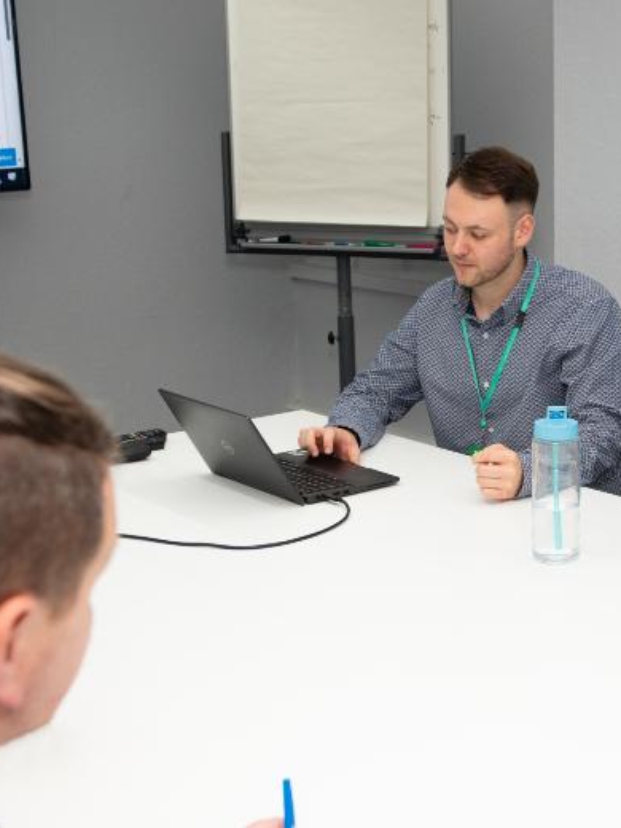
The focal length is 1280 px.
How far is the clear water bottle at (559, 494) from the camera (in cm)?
197.7
